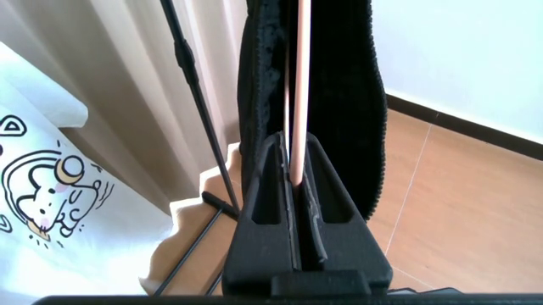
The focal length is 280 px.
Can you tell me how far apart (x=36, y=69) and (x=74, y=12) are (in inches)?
5.67

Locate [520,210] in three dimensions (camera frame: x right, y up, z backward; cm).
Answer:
(105.5, -25.0, -116.0)

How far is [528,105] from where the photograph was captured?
1.16m

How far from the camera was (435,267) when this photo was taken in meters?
1.05

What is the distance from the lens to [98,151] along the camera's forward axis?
69.0 centimetres

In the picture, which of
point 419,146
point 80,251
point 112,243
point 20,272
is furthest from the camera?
point 419,146

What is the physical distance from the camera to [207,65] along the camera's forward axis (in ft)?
3.28

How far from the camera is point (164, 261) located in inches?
43.24

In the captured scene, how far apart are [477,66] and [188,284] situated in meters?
1.47

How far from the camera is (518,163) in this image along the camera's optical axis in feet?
4.26

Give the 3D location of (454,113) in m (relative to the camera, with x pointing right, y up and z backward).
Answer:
(0.912, 0.191, -1.364)

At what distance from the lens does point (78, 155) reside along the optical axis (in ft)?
1.63

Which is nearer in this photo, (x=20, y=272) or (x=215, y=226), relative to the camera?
(x=20, y=272)

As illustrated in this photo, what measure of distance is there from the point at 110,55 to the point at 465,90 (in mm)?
1406

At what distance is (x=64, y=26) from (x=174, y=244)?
866 mm

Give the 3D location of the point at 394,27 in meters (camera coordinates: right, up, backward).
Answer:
(0.564, 0.563, -1.248)

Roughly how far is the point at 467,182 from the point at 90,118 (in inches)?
58.74

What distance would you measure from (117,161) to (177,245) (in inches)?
19.84

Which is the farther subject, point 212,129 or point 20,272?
point 212,129

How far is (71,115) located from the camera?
544 mm

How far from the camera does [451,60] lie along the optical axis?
1.20 meters

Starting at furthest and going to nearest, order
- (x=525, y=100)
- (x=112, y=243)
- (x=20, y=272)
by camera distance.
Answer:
(x=525, y=100) > (x=112, y=243) > (x=20, y=272)

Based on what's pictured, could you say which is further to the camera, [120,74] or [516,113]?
[516,113]
